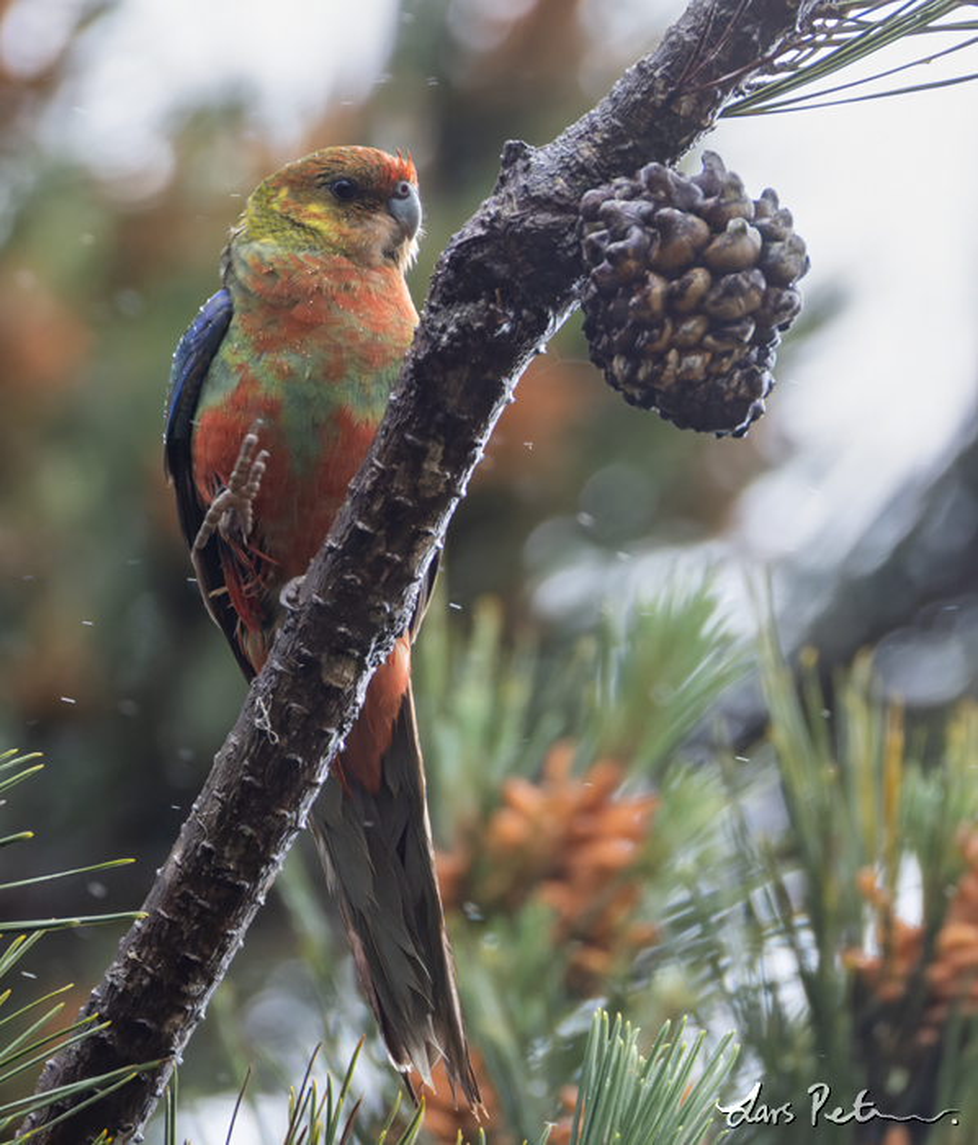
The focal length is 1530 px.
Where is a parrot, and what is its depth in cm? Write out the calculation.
Location: (275, 514)
Edge pixels: (275, 174), (412, 1096)
Size in the image = √((412 - 275)² + (1096 - 174)²) = 932 px
True size ≈ 26.0 cm
Depth = focal length · true size / size in the image = 1530 · 26.0 / 932 = 42.7 cm
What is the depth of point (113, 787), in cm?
47.8
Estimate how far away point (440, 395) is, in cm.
28.7
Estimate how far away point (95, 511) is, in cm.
49.9
